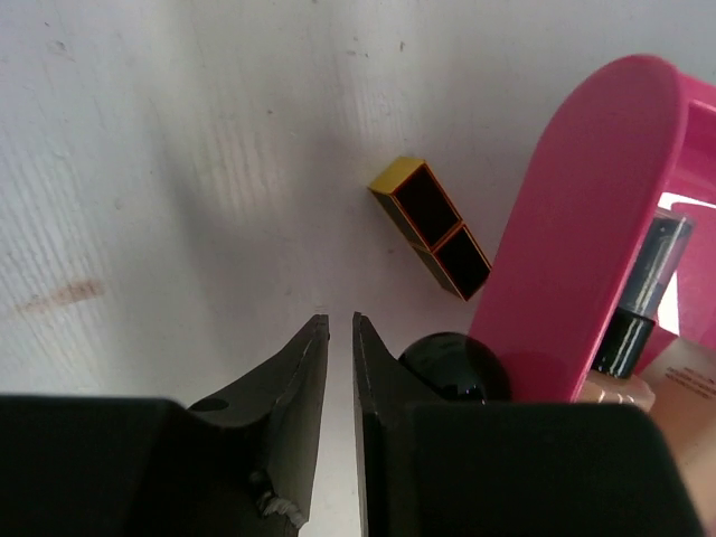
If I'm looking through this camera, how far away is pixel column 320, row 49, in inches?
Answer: Approximately 7.1 in.
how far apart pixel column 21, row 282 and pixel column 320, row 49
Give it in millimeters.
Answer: My estimate is 146 mm.
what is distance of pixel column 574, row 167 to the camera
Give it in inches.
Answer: It's roughly 4.2 in from the lens.
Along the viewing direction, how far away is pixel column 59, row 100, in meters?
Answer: I'd estimate 0.149 m.
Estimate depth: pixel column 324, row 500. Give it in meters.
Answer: It's roughly 0.257 m from the lens.
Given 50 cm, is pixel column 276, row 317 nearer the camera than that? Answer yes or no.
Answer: Yes.
